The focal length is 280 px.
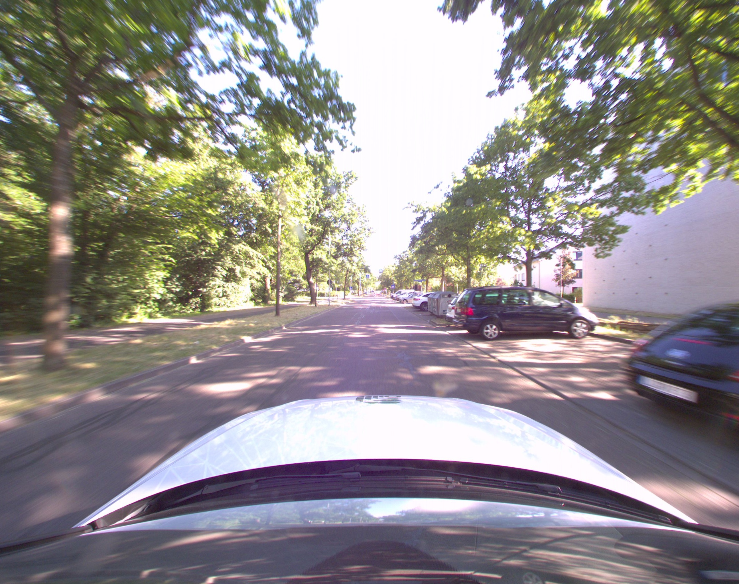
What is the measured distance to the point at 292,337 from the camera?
10118 millimetres

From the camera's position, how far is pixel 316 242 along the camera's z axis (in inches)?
1309

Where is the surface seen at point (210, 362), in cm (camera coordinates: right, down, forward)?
(-402, 173, 676)

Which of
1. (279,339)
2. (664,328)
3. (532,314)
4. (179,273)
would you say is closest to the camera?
(664,328)

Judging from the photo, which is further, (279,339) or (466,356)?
(279,339)

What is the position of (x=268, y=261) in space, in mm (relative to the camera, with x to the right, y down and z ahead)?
(-10910, -2971, 28434)

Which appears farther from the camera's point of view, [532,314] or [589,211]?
[589,211]

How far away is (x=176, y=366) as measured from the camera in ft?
21.0

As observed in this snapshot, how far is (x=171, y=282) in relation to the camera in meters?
18.1

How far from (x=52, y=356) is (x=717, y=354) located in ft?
37.8

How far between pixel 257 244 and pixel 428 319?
19.2m

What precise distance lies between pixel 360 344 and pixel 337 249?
29.8m

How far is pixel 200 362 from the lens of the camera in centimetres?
691

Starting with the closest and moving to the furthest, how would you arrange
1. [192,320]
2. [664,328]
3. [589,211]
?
[664,328]
[589,211]
[192,320]

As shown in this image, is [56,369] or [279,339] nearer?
[56,369]

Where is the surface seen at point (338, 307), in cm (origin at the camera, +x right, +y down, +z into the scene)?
(-386, 186, 2976)

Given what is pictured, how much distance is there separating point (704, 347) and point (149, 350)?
10.4 metres

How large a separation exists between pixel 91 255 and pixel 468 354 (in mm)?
14636

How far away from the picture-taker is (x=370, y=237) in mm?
37071

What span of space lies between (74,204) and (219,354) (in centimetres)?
444

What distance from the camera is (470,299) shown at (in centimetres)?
913

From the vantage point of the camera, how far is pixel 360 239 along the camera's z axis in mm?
32258

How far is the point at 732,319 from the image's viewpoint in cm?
293
